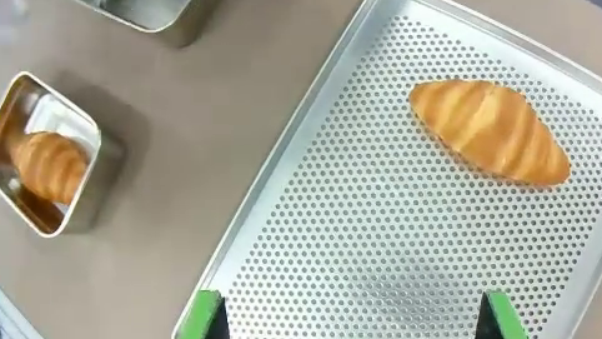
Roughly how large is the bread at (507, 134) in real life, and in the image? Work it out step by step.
Physical size: about 14.5 cm
Edge pixels: (417, 83), (569, 170)
Size in pixels = sqrt((569 - 417)^2 + (170 - 83)^2) = 175 px
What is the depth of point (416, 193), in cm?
38.2
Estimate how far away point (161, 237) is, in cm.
40.7
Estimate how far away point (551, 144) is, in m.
0.34
